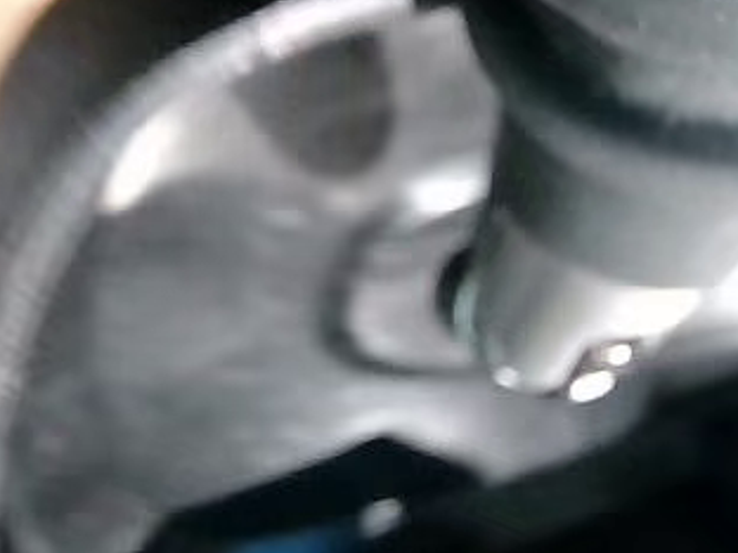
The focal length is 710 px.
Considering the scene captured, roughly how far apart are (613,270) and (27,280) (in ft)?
0.214

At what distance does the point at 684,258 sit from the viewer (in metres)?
0.076

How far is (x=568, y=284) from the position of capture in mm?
88

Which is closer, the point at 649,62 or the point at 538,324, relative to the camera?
the point at 649,62

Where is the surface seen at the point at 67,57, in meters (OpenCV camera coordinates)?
(-0.039, -0.028, 0.088)

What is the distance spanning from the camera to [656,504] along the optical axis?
197 millimetres

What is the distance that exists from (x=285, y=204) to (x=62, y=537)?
0.075m

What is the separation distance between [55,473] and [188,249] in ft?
0.156

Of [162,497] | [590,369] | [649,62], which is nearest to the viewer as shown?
[649,62]

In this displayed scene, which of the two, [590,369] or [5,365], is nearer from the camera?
[5,365]

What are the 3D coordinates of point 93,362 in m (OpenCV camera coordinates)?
(-0.054, 0.017, 0.141)

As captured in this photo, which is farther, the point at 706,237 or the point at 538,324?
the point at 538,324

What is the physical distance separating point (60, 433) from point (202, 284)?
3.9 centimetres

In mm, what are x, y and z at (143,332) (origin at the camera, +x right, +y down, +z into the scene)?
(-46, 11, 145)

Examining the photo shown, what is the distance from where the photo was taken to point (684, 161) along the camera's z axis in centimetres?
6.4

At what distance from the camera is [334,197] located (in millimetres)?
150

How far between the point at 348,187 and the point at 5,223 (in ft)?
0.258

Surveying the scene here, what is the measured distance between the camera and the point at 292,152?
0.453ft

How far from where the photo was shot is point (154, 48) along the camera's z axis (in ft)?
0.259

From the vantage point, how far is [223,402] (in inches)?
5.73

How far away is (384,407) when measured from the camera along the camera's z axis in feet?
0.541

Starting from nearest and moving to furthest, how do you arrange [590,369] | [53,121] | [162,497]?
[53,121]
[590,369]
[162,497]

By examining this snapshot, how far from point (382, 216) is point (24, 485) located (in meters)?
0.086
